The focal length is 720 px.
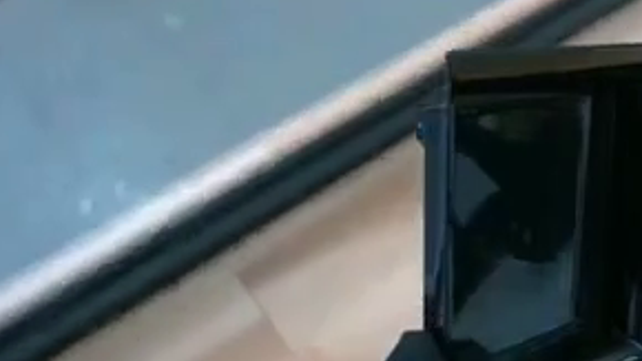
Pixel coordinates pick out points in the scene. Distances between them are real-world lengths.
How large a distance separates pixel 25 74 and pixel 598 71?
143.4 centimetres

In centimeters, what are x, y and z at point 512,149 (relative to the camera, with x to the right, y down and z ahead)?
(3.2, -0.5, 11.8)

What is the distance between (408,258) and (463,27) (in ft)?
0.423

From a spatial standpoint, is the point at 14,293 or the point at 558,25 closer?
the point at 14,293

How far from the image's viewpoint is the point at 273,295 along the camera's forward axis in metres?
0.309

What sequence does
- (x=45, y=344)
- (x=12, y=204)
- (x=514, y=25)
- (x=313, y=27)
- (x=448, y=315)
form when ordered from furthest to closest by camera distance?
1. (x=313, y=27)
2. (x=12, y=204)
3. (x=514, y=25)
4. (x=45, y=344)
5. (x=448, y=315)

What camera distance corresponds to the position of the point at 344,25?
1480 millimetres

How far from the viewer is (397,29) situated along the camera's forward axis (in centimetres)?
147.7

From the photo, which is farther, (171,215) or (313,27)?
(313,27)

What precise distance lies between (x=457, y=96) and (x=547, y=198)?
2.7 cm

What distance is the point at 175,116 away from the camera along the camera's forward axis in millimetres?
1363

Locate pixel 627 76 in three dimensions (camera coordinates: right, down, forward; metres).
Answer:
(0.052, -0.017, 0.118)

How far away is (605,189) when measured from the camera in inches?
4.95

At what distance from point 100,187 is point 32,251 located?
0.155m

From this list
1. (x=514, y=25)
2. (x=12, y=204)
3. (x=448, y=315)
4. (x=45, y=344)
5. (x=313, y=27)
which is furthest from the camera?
(x=313, y=27)

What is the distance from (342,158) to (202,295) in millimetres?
86

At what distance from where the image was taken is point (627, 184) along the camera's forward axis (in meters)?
0.127

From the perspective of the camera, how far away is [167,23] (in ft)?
4.838

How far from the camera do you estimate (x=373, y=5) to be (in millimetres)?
1509

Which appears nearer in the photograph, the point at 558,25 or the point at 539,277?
the point at 539,277

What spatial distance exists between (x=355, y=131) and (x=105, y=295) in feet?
0.426

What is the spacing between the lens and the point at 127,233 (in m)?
0.311

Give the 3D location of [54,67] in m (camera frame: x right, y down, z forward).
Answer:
(-0.496, -0.208, 1.416)
